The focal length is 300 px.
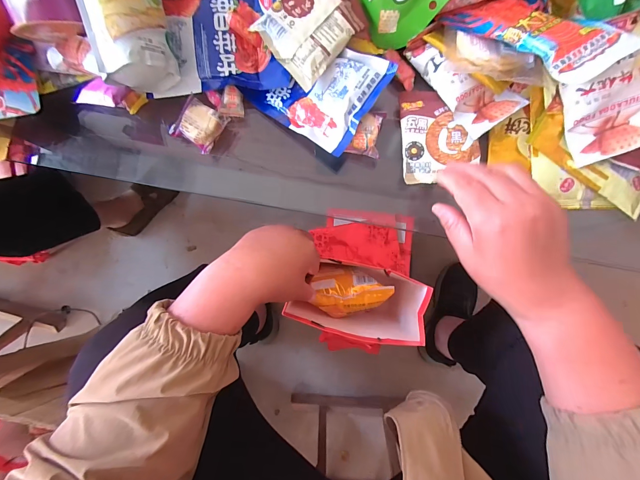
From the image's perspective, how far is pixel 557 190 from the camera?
1.090ft

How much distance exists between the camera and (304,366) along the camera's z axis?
79.9cm

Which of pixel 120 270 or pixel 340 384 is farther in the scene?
pixel 120 270

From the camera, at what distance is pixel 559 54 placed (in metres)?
0.270

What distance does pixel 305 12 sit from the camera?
0.307 m

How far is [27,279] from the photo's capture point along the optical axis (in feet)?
2.731

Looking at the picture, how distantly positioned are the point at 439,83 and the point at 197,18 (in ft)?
0.903

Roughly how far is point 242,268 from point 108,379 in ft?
0.451

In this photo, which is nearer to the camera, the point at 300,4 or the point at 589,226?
the point at 300,4

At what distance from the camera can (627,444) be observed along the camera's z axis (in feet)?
0.717

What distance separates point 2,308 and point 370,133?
1137 mm

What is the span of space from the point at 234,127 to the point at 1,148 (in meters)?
0.268

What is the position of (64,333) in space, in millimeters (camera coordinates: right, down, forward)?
(-712, 262, 828)

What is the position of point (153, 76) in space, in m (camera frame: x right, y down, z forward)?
(-0.172, -0.169, 0.307)

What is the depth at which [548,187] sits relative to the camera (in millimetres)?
335

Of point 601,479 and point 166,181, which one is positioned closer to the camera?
point 601,479

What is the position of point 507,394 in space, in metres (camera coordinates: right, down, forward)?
(0.229, 0.189, 0.362)

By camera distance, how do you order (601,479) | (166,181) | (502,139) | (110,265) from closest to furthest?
(601,479) → (502,139) → (166,181) → (110,265)

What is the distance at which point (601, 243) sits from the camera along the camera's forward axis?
89.4cm

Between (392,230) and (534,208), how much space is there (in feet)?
1.359

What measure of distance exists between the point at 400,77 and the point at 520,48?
116mm

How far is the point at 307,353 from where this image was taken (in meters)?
0.804

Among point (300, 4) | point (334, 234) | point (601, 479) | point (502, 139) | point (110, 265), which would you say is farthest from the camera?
point (110, 265)
